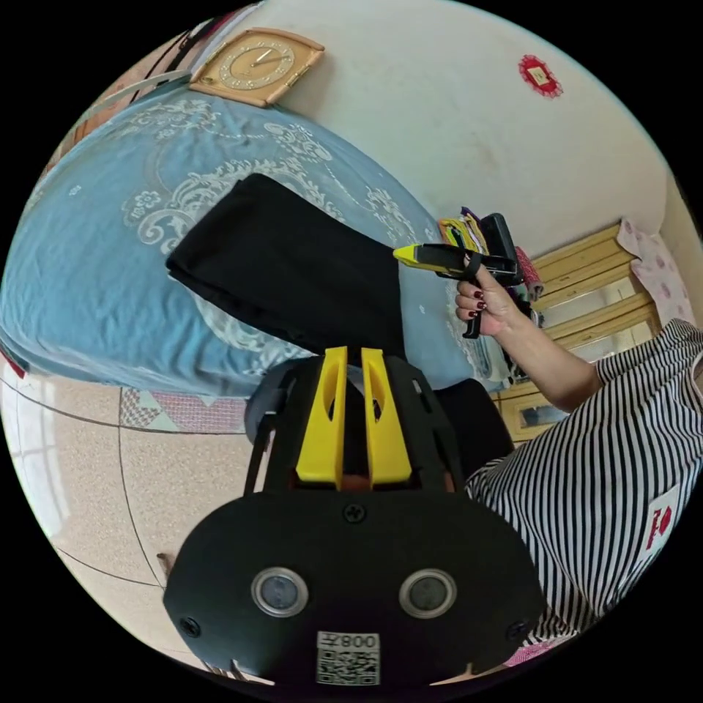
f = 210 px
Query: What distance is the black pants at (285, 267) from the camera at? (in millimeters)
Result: 255 mm
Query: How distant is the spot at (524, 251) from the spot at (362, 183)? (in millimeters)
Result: 1662 mm
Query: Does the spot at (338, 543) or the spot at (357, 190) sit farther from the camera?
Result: The spot at (357, 190)
